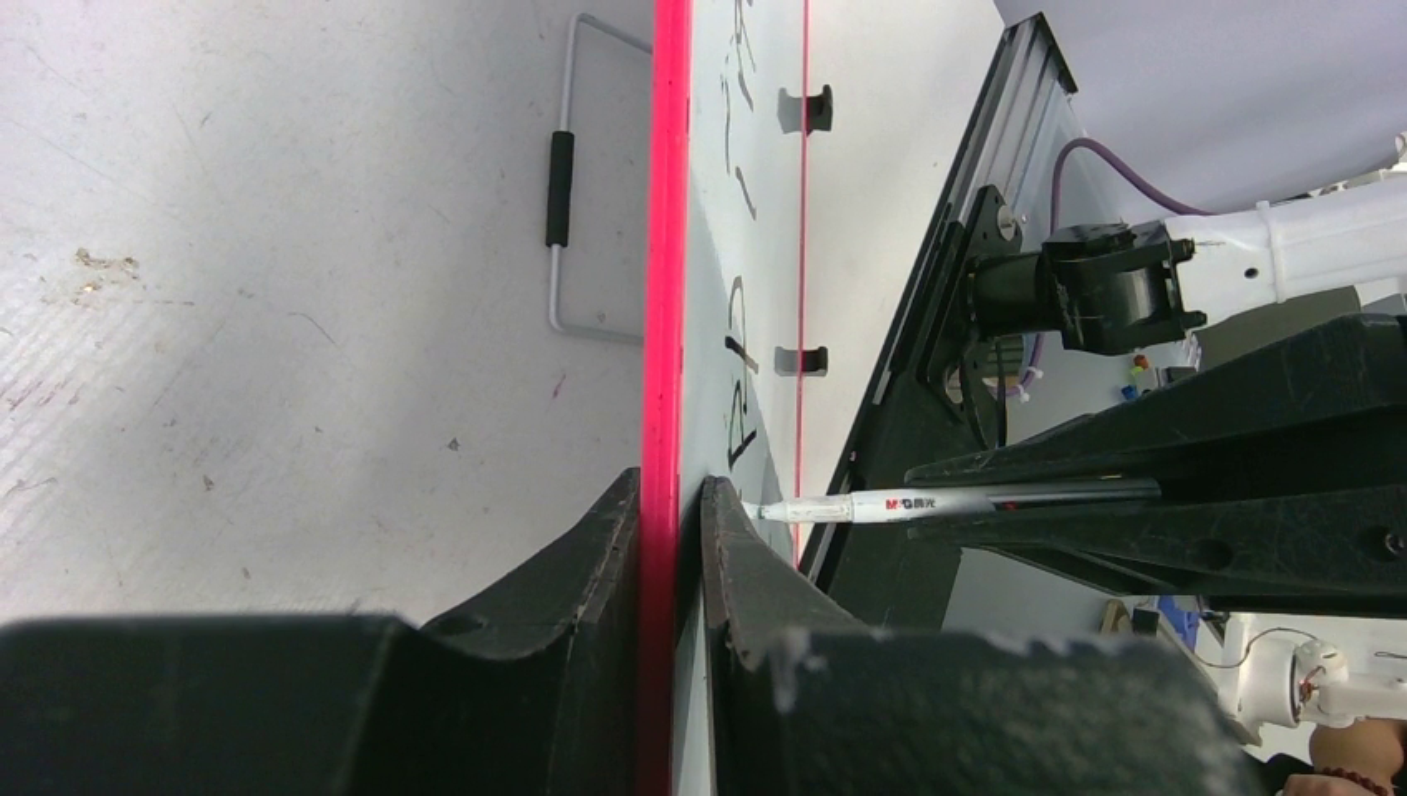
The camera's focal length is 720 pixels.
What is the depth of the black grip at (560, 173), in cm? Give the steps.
Actual span ≈ 5.3 cm
Edge pixels: (556, 245), (563, 132)
Span in the image = sqrt((563 - 556)^2 + (245 - 132)^2) = 113 px
Depth = focal length * actual span / span in the image = 720 * 5.3 / 113 = 33.8 cm
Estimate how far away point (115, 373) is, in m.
0.226
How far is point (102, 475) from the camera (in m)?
0.224
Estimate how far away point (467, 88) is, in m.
0.306
